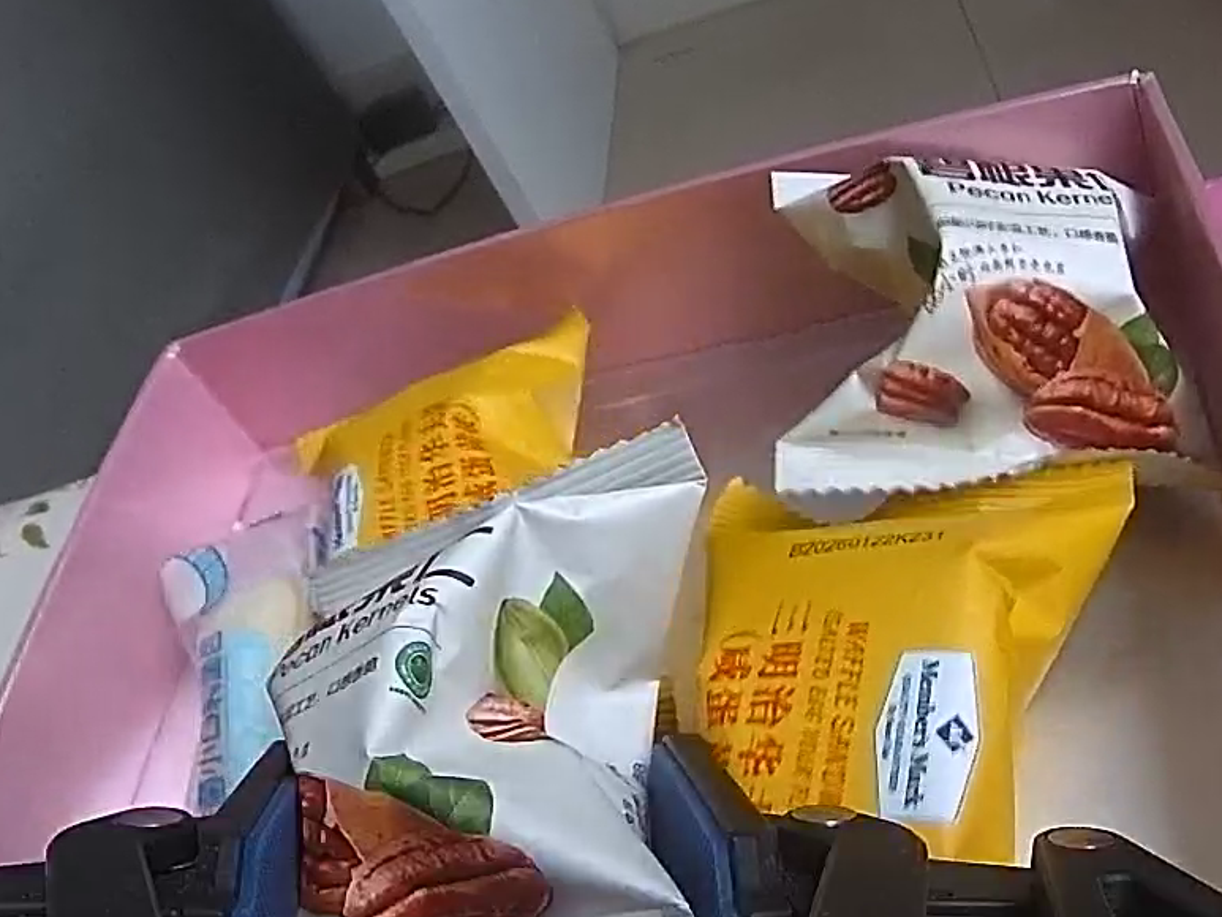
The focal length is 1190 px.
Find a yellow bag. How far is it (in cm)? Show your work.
Location: (470, 433)
Opposite edges: (332, 496), (580, 383)
Size in pixels = sqrt((580 - 332)**2 + (496 - 383)**2) = 273 px
Actual size ~ 5.2 cm
Depth = focal length * actual size / size in pixels = 1190 * 5.2 / 273 = 22.7 cm
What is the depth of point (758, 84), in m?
0.94
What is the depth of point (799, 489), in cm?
18.1
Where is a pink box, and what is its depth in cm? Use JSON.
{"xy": [716, 320], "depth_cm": 26.3}
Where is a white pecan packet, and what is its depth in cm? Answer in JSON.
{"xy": [1033, 354], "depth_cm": 16.9}
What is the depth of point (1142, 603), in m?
0.18
